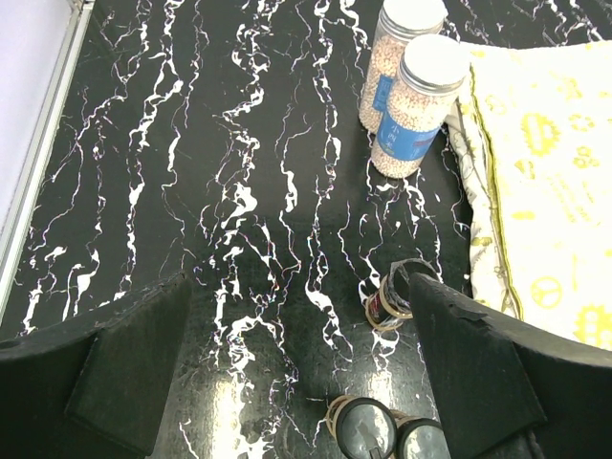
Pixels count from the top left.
Looking down the gripper's axis, the fingertips are behind the cream patterned cloth at pixel (530, 121) by 30.4 centimeters.
The cream patterned cloth at pixel (530, 121) is positioned to the gripper's right.
